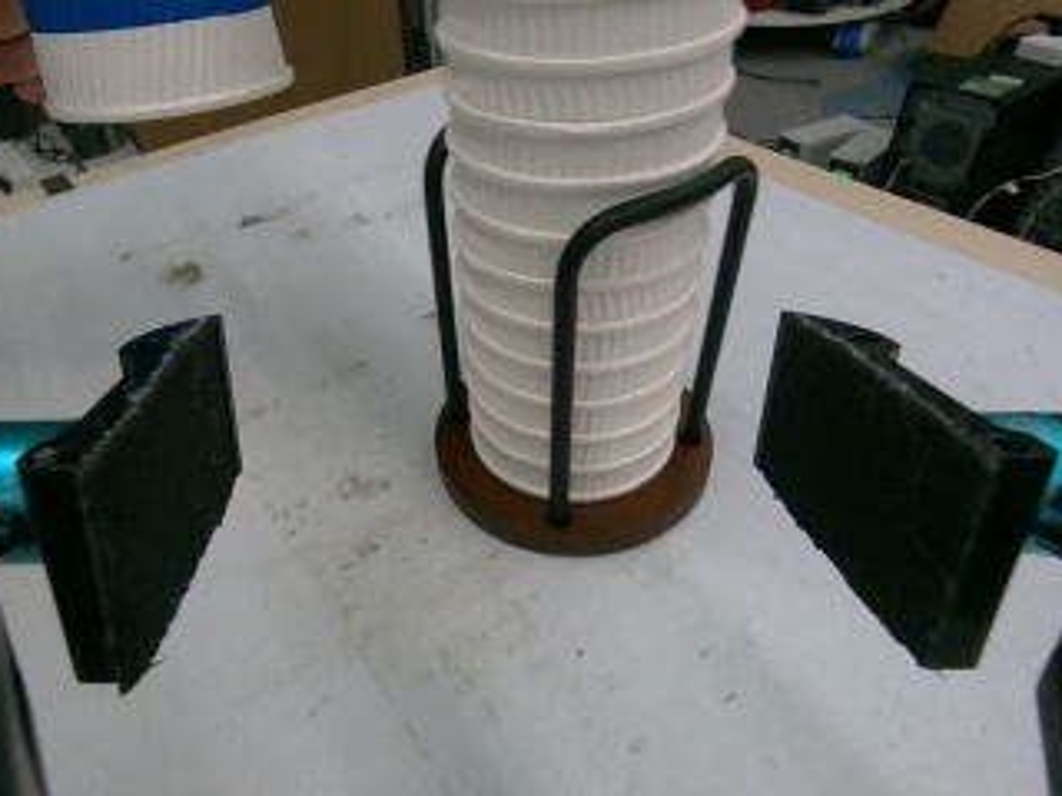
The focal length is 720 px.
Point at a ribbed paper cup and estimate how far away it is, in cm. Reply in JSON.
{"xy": [154, 58], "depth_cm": 20.1}
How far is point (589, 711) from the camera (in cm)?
21.1
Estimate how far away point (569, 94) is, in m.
0.165
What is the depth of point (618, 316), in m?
0.205
